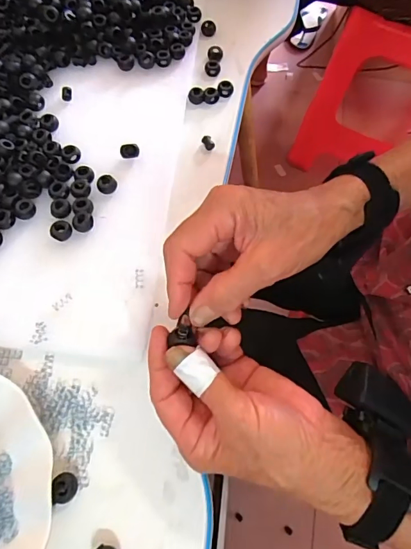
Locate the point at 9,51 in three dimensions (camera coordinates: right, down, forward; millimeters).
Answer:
(-210, -242, 448)

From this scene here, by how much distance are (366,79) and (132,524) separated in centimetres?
133.6

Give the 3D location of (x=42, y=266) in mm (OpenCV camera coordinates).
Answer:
(-136, -10, 375)

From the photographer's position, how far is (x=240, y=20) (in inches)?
20.33

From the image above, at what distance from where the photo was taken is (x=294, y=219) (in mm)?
264

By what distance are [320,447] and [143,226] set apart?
0.225m

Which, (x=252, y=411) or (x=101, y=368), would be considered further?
(x=101, y=368)

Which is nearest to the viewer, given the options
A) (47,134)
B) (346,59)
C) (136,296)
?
(136,296)

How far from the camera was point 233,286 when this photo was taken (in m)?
0.267

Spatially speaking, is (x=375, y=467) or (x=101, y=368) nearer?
(x=375, y=467)

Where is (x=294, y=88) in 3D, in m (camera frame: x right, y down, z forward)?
(0.286, -0.599, 1.291)

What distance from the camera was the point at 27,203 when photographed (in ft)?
1.272

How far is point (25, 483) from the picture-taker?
1.051ft

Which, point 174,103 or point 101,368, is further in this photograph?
point 174,103

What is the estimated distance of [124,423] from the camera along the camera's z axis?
343 millimetres

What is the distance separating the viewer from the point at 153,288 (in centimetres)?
37.2

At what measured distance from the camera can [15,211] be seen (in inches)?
15.17

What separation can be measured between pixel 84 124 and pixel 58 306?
18.6cm

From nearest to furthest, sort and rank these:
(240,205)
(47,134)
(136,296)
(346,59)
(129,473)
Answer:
(240,205) < (129,473) < (136,296) < (47,134) < (346,59)

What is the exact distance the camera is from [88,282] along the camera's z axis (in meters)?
0.368

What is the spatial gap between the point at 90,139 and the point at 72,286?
149mm

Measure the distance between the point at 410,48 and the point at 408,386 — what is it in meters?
0.677

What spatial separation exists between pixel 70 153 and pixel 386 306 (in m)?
0.333
